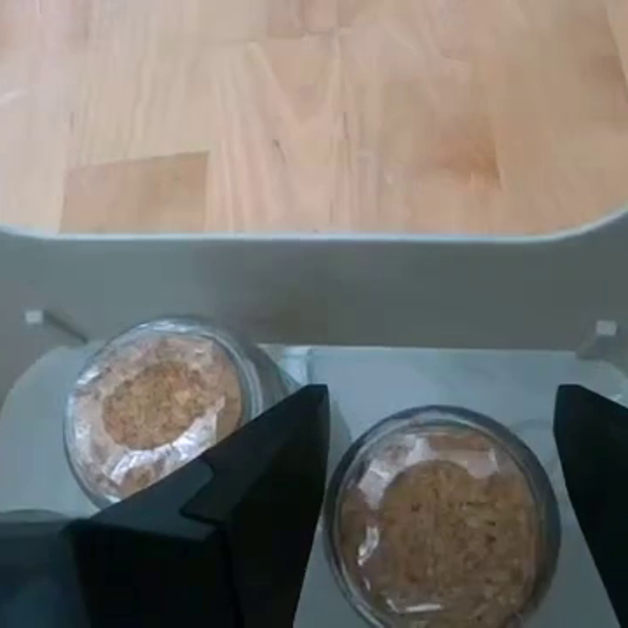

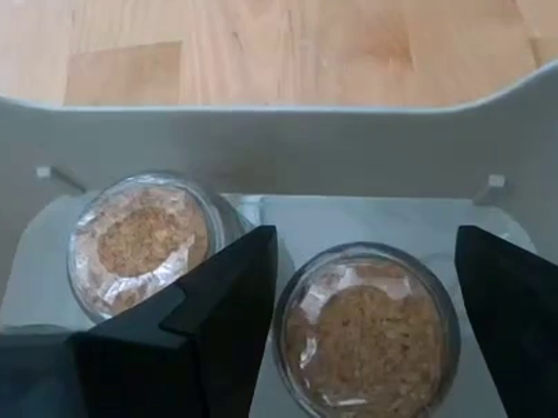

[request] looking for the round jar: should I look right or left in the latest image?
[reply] Right.
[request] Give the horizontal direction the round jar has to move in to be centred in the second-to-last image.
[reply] Left.
